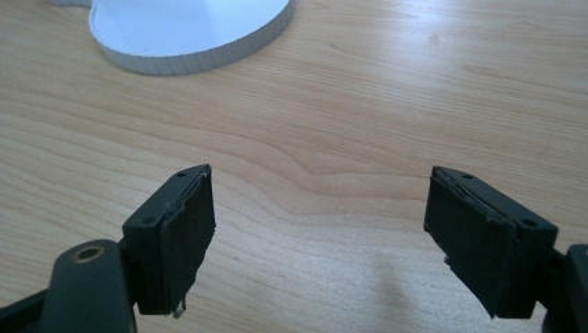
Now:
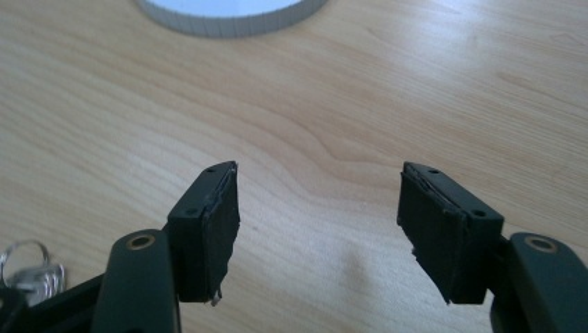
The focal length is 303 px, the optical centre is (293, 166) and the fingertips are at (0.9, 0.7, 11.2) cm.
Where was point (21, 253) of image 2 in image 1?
out of view
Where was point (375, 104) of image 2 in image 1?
[346, 114]
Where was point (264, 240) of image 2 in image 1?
[246, 270]
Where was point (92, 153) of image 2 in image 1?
[63, 205]
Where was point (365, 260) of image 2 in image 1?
[356, 275]
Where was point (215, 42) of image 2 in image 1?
[182, 79]
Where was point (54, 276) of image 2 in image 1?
out of view
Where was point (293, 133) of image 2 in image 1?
[266, 155]
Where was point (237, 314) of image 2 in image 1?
out of view
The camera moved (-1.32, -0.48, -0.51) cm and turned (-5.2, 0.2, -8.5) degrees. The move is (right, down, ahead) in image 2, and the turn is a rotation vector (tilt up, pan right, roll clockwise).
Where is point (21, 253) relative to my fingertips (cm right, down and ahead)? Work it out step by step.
In image 1: out of view, so can't triangulate
Depth ≈ 13.8 cm
Right of the camera = (x − centre x) × depth / focal length = (21 − 293) × 13.8 / 303 = -12.4 cm
Down from the camera = (y − centre y) × depth / focal length = (253 − 166) × 13.8 / 303 = 4.0 cm
Offset = (right, down, depth) − fingertips = (-12.4, 4.0, 13.8) − (0.9, 0.7, 11.2) = (-13.3, 3.3, 2.6) cm
Would the fingertips close on that exact spot? no
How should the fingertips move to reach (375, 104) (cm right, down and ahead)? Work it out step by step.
In image 1: (346, 114)
Lens distortion: small
With the camera's turn undone = (346, 114) rotated by (5.2, -0.2, 8.5) degrees = (355, 94)
Parallax in x = 355 − 375 = -20 px
Pixels from centre = 355 − 293 = 62 px
Depth = (focal length × move right − pixels from centre × move ahead) / parallax = (303 × (-1.32) − 62 × (-0.51)) / (-20) = (-399.96 − (-31.62)) / (-20) = -368.34 / (-20) = 18.4 cm
Right of the camera = (x − centre x) × depth / focal length = (375 − 293) × 18.4 / 303 = 5.0 cm
Down from the camera = (y − centre y) × depth / focal length = (104 − 166) × 18.4 / 303 = -3.8 cm
Offset = (right, down, depth) − fingertips = (5.0, -3.8, 18.4) − (0.9, 0.7, 11.2) = (4.1, -4.5, 7.2) cm
Would the fingertips close on that exact spot? no
